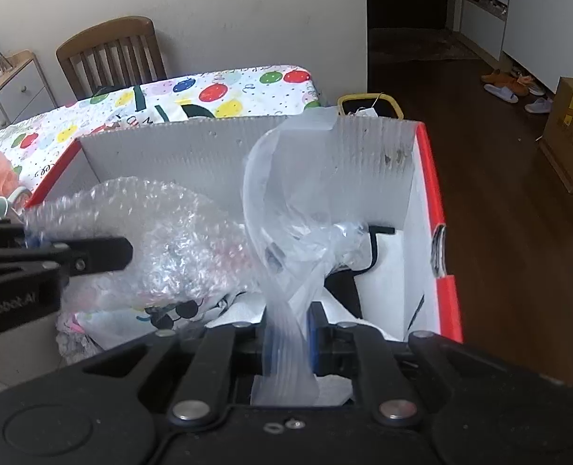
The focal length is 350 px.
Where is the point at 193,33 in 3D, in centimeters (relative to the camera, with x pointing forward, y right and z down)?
(102.5, -32.0, -67.5)

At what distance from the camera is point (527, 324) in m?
0.87

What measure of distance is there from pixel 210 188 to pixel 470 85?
2.08m

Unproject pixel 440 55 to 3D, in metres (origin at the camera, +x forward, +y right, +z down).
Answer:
(2.041, 1.066, -1.231)

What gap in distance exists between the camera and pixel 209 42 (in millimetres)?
1056

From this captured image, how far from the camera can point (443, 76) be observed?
1849 mm

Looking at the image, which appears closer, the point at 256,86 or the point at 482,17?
the point at 256,86

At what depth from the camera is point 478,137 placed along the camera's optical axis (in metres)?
1.45

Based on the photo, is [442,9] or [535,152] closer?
[535,152]

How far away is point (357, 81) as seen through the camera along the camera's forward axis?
47.77 inches

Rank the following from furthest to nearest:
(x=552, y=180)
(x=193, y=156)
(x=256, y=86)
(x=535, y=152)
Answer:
(x=535, y=152), (x=552, y=180), (x=256, y=86), (x=193, y=156)

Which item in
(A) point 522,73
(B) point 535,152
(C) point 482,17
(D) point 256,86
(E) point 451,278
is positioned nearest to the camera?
(E) point 451,278

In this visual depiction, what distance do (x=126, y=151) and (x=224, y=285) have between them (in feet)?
0.50

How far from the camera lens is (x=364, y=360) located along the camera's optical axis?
0.271 ft

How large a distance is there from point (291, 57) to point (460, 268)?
922 millimetres

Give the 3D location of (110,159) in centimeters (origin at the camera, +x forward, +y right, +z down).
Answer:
(26.0, -14.6, -6.0)

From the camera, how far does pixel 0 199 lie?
0.27 meters

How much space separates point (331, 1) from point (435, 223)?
1125 mm

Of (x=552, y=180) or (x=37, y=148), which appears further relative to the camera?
(x=552, y=180)

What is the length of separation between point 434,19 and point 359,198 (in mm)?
2868

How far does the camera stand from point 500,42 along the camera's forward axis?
1.75 m

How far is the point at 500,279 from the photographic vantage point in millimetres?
985

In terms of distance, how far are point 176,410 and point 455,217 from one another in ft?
4.21
